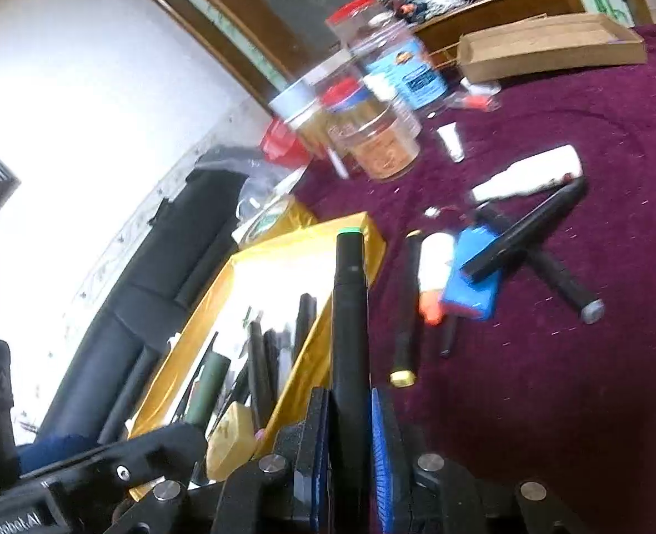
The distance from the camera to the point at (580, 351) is 149 millimetres.
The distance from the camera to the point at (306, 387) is 224 millimetres.
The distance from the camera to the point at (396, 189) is 401 millimetres.
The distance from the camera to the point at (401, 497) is 62 millimetres.
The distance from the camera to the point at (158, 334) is 1107 millimetres.
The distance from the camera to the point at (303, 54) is 1444 millimetres.
